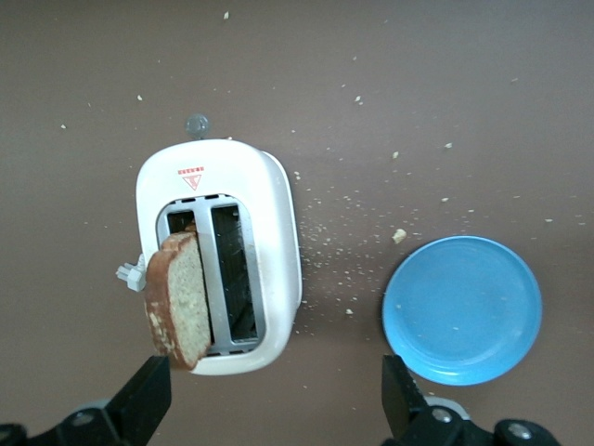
Which side of the blue plate at (462, 310) do I nudge, right or left, so it ends up farther from the middle of the image?
Answer: Left
Sweeping left in the camera image, does the gripper travel away from or toward the toaster?
Answer: Toward
Would a gripper nudging the blue plate at (462, 310) straight to the image's vertical midline push it right or left?
Answer: Left
